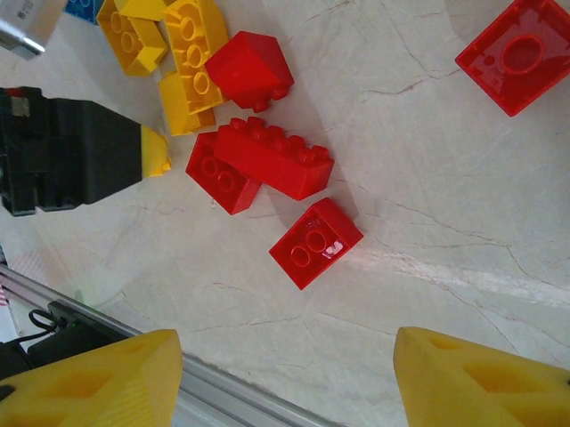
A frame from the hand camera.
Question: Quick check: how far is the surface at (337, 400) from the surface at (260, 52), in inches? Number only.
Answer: 9

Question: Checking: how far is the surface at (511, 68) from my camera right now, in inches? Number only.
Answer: 5

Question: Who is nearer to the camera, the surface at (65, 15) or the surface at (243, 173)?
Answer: surface at (243, 173)

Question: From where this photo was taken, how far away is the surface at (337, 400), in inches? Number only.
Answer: 10

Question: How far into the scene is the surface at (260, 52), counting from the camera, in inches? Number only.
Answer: 7

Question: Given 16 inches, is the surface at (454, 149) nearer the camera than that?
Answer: Yes.

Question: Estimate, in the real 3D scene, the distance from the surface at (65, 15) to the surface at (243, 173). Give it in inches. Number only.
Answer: 10

